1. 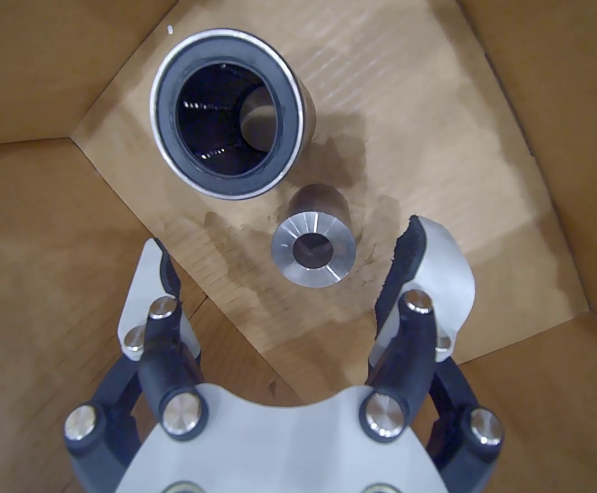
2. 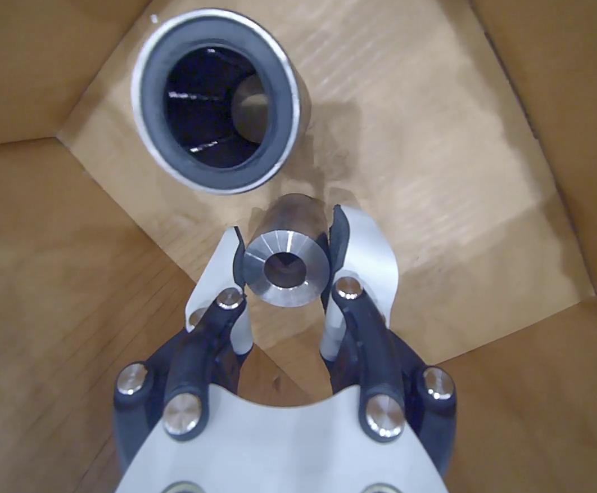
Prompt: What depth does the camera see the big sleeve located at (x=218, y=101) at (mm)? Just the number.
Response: 115

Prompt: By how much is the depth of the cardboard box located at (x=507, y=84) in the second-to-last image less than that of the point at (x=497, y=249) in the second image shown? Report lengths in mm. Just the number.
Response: 40

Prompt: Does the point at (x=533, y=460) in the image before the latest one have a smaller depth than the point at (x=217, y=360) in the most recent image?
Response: no

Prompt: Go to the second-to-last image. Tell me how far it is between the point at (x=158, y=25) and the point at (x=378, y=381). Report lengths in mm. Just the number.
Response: 186

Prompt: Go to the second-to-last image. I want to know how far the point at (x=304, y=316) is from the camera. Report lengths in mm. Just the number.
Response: 195

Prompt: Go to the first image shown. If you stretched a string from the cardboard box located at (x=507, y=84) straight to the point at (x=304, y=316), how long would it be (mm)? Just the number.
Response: 177

